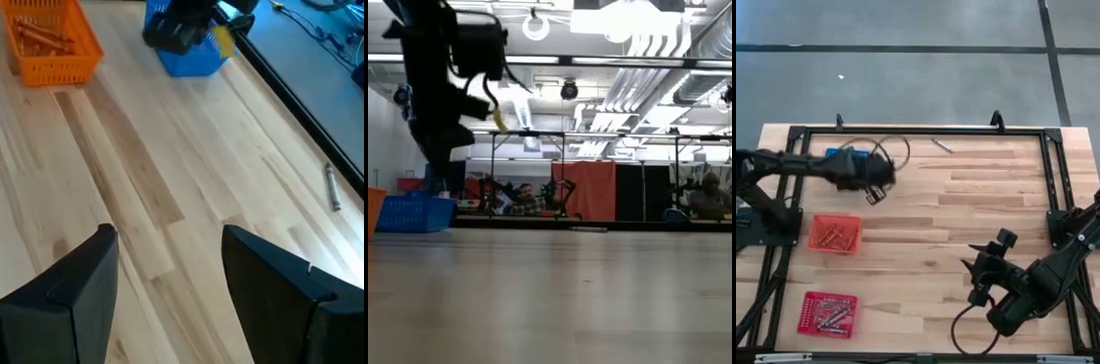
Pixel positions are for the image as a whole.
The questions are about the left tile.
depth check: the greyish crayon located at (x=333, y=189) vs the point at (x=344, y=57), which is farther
the point at (x=344, y=57)
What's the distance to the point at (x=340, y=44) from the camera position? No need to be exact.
approx. 125 in
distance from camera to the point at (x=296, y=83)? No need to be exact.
approx. 99 in
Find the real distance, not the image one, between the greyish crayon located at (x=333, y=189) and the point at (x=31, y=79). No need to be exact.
approx. 19 in
